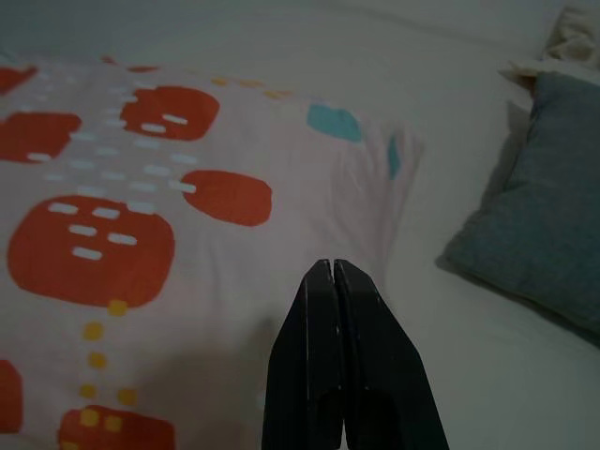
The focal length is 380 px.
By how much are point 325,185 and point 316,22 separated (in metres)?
0.659

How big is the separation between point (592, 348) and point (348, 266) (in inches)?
17.39

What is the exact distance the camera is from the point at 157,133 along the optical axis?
0.913ft

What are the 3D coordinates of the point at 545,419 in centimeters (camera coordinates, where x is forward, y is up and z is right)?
(35.2, -17.9, 22.9)

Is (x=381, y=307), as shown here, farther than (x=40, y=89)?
No

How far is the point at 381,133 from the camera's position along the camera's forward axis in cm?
37.1

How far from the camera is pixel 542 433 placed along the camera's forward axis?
0.344 meters

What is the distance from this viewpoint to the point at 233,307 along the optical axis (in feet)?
0.722

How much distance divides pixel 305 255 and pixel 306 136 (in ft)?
0.371

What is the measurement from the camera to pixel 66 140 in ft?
0.897

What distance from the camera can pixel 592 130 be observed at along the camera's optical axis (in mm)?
464

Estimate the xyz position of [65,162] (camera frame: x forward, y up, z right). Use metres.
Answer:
(0.261, 0.043, -0.159)

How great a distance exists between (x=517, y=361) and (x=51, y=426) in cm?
39.5

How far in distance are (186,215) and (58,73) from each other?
218mm

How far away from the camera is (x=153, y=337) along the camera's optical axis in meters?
0.210

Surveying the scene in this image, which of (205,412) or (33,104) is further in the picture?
(33,104)

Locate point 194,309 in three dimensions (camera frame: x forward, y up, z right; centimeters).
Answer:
(21.7, -4.8, -5.8)

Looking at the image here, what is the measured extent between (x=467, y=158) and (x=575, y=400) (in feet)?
1.065

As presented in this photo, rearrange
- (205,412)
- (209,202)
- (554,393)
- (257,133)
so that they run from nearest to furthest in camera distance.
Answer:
1. (205,412)
2. (209,202)
3. (257,133)
4. (554,393)

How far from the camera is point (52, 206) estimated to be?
9.42 inches

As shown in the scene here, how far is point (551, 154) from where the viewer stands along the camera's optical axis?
0.446m

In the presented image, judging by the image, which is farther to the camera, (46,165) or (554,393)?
(554,393)

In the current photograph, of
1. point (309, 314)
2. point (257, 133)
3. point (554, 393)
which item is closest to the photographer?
point (309, 314)
